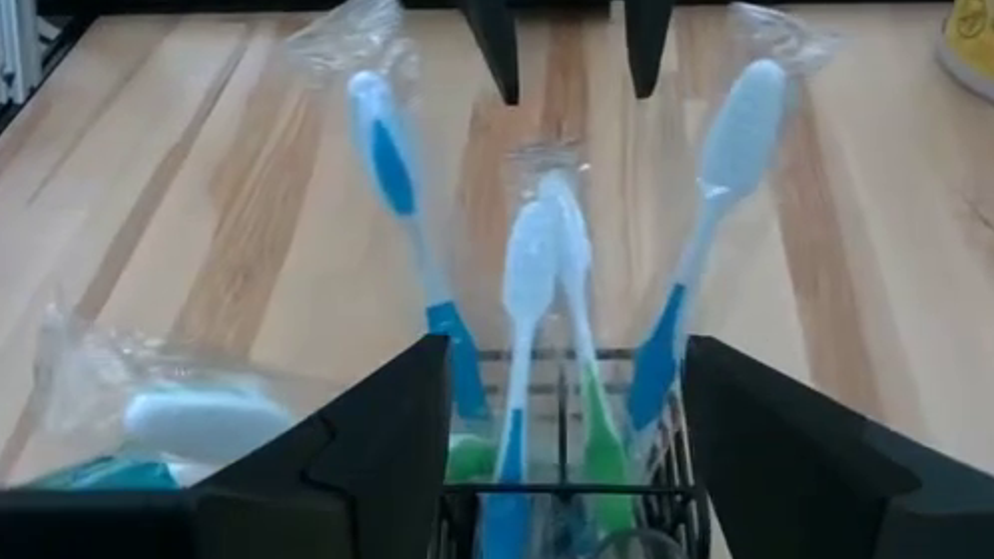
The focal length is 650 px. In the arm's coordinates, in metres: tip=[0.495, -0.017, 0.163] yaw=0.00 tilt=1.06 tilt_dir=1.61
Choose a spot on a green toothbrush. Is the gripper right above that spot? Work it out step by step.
Green toothbrush: at (607, 466)
Where the gripper would land: (568, 512)
Gap right in the image ≈ 0.010 m
Gap up in the image ≈ 0.011 m
Image right, in the arm's axes = (cos(yaw), sin(yaw)) = (cos(0.00), sin(0.00)) = (1.000, 0.000)
Image up, in the arm's axes = (-sin(yaw), cos(yaw)) = (0.000, 1.000)
Move = gap right × image right + gap up × image up = 0.010 × (1.000, 0.000) + 0.011 × (0.000, 1.000) = (0.010, 0.011) m
Goal = tip + move = (0.495, -0.017) + (0.010, 0.011) = (0.505, -0.006) m
Distance to move = √(0.010² + 0.011²) = 0.015 m
Lined up (within 0.02 m)? 0.015 < 0.02, so yes
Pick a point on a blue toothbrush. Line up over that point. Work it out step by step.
Blue toothbrush: at (739, 146)
Where the gripper would land: (568, 512)
Gap right in the image ≈ 0.038 m
Gap up in the image ≈ 0.048 m
Image right, in the arm's axes = (cos(yaw), sin(yaw)) = (cos(0.00), sin(0.00)) = (1.000, 0.000)
Image up, in the arm's axes = (-sin(yaw), cos(yaw)) = (0.000, 1.000)
Move = gap right × image right + gap up × image up = 0.038 × (1.000, 0.000) + 0.048 × (0.000, 1.000) = (0.038, 0.048) m
Goal = tip + move = (0.495, -0.017) + (0.038, 0.048) = (0.533, 0.031) m
Distance to move = √(0.038² + 0.048²) = 0.061 m
Lined up to begin with (within 0.02 m)? 0.061 ≥ 0.02, so no
